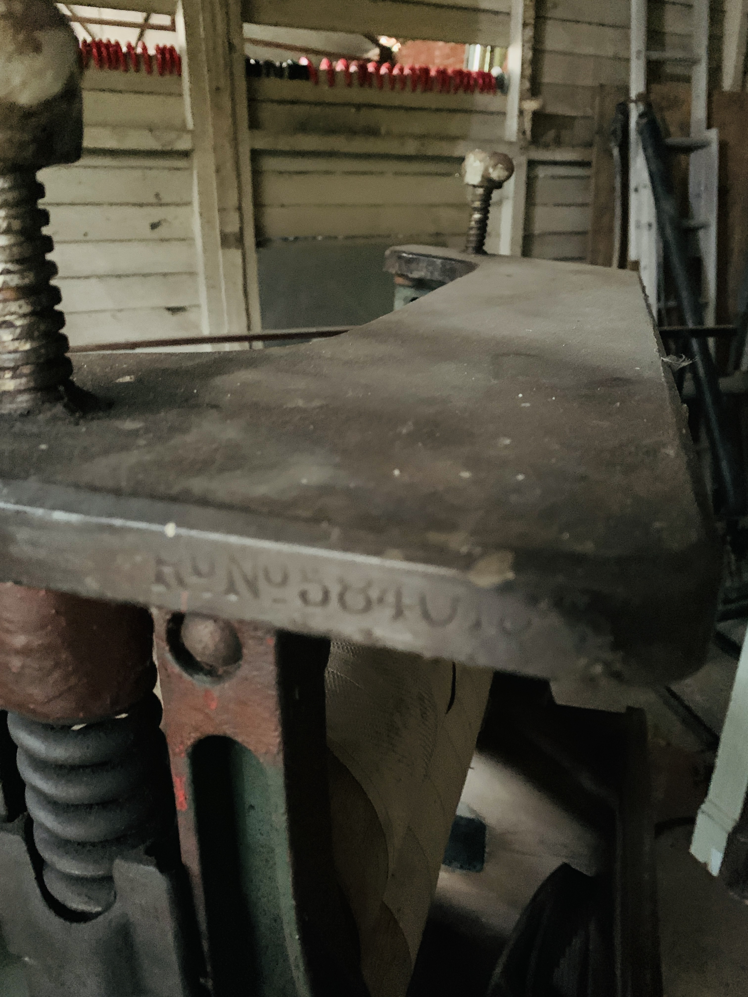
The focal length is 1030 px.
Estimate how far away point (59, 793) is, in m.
0.463
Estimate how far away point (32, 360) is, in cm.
44.1
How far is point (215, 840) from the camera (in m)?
0.460
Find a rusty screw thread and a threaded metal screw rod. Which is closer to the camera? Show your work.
Rusty screw thread: pixel (480, 217), depth ≈ 89.9 cm
Threaded metal screw rod: pixel (94, 799), depth ≈ 46.3 cm
Depths: 46.3 < 89.9
Closer to the camera: threaded metal screw rod
